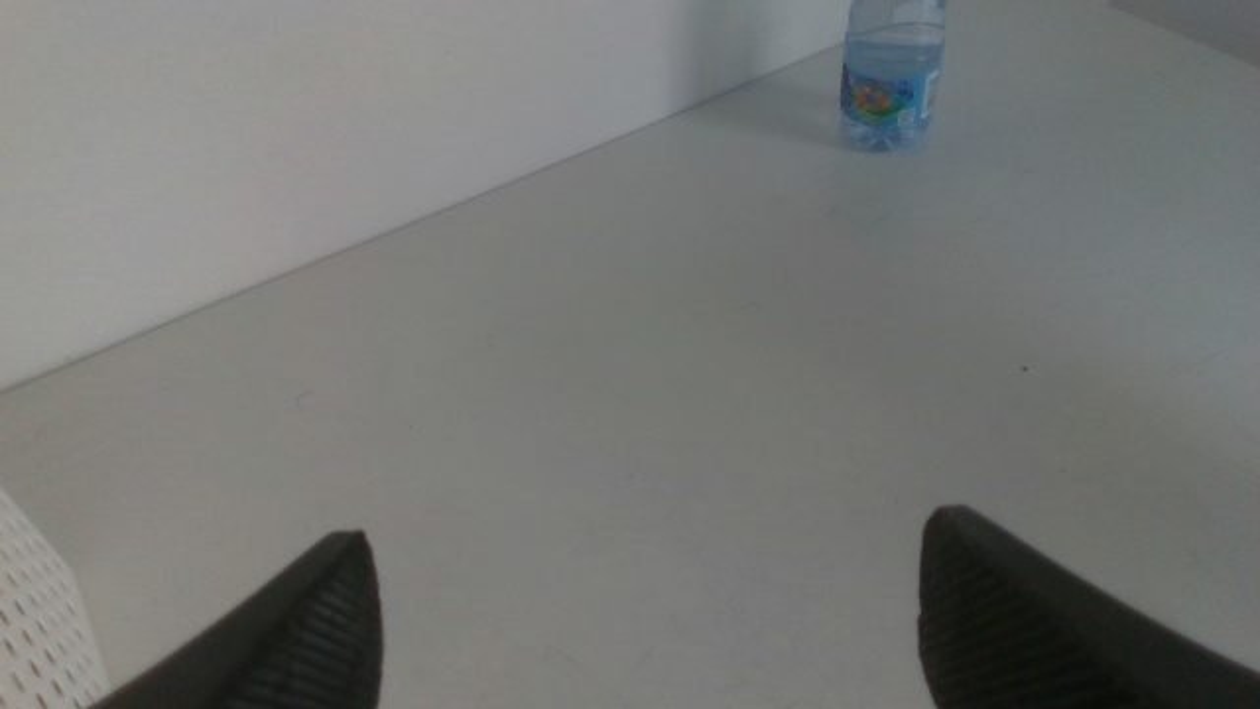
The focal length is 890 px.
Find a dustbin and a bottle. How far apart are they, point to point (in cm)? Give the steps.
Dustbin: pixel (40, 611), depth ≈ 39.5 cm
Bottle: pixel (890, 75), depth ≈ 60.0 cm
Gap in the image plane ≈ 52.8 cm
Depth gap = 60.0 - 39.5 = 20.5 cm
Distance = √(gap in the image plane² + depth gap²) = √(52.8² + 20.5²) = 56.6 cm
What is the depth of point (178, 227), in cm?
56.1
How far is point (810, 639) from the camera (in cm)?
39.8
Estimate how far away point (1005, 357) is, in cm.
49.8
